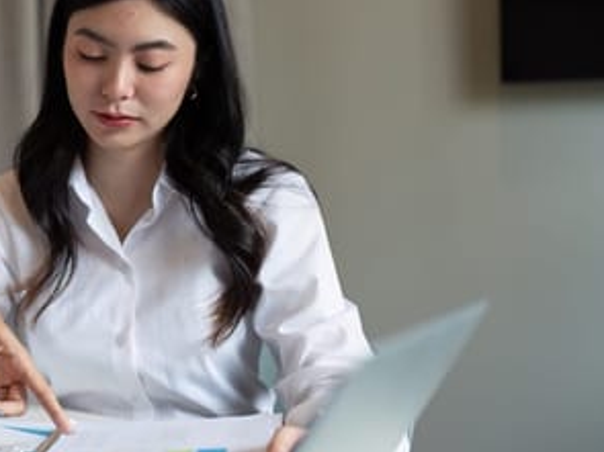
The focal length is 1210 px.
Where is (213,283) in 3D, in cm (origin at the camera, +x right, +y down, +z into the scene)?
(-11, 7, 155)

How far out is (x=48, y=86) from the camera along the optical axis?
65.4 inches

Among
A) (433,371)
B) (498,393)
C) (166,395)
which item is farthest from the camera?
(498,393)

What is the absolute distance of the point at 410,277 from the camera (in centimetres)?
254

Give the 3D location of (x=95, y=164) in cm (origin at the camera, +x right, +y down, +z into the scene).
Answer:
(-28, -8, 163)

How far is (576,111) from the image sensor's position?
7.67 feet

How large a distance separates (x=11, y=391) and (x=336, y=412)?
27.0 inches

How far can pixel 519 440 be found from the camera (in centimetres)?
244

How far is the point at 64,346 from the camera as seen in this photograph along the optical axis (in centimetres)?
154

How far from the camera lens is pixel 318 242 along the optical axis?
1553mm

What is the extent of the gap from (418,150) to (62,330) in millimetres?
1148

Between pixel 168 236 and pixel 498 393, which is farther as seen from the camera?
pixel 498 393

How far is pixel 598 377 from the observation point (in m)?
2.35

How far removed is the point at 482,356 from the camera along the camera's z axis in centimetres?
246

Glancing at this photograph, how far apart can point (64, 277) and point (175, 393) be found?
21 cm

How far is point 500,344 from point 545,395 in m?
0.13

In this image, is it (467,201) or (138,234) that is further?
(467,201)

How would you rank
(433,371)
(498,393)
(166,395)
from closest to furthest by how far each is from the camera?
1. (433,371)
2. (166,395)
3. (498,393)

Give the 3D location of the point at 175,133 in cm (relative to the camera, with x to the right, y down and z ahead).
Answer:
(-17, -12, 163)

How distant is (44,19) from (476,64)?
903 millimetres

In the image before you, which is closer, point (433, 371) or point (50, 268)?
point (433, 371)

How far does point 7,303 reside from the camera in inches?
62.7

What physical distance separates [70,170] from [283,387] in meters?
0.43
